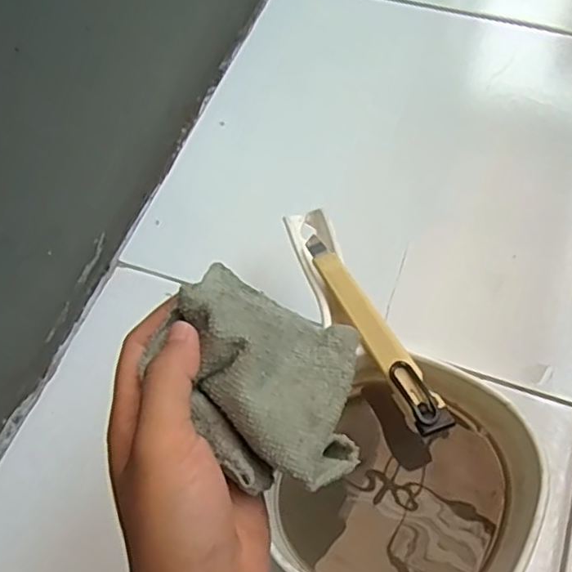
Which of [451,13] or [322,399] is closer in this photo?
[322,399]

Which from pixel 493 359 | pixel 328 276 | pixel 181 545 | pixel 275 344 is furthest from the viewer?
pixel 493 359

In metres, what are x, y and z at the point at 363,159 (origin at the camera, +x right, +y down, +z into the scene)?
(0.077, -0.125, 0.621)

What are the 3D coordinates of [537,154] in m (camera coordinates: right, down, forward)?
(0.248, -0.130, 0.615)

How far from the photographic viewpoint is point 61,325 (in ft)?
1.66

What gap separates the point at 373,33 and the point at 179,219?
0.28 metres

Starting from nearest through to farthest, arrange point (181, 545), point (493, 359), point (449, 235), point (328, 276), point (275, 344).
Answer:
1. point (181, 545)
2. point (275, 344)
3. point (328, 276)
4. point (493, 359)
5. point (449, 235)

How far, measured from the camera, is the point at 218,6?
0.63 metres

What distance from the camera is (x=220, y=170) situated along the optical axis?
0.60m

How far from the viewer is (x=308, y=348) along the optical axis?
10.20 inches

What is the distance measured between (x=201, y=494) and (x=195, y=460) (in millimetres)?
12

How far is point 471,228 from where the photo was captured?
23.34 inches

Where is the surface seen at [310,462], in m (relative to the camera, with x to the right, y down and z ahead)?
(0.009, 0.066, 0.230)

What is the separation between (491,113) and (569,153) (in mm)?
86

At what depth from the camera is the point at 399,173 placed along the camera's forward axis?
616 millimetres

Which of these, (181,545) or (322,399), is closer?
(181,545)

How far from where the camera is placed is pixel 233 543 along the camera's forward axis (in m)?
0.22

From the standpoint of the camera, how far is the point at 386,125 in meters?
0.63

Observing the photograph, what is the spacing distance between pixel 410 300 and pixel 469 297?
0.195ft

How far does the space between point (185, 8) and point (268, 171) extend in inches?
6.43

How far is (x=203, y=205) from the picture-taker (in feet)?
1.92

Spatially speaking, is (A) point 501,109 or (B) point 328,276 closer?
(B) point 328,276

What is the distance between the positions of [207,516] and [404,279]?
34.9 centimetres
